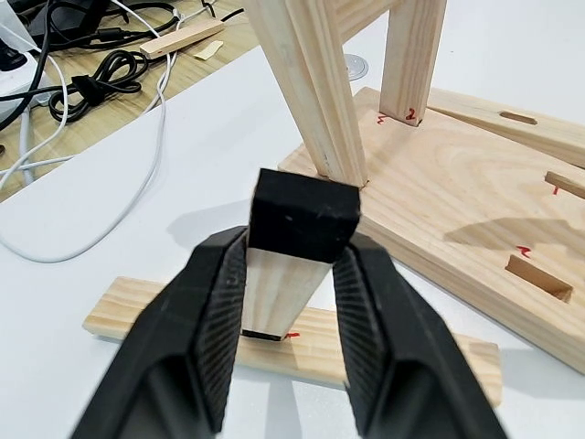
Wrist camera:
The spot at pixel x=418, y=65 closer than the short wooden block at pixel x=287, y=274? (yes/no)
no
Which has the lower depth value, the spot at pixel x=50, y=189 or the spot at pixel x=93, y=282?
the spot at pixel x=93, y=282
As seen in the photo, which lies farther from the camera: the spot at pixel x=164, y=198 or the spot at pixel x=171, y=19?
the spot at pixel x=171, y=19
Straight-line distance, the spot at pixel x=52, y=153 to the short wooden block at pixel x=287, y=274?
29.1cm
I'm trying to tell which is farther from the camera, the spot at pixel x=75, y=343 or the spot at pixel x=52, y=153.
the spot at pixel x=52, y=153
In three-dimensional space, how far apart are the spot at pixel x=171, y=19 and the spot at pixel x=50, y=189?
32.3cm
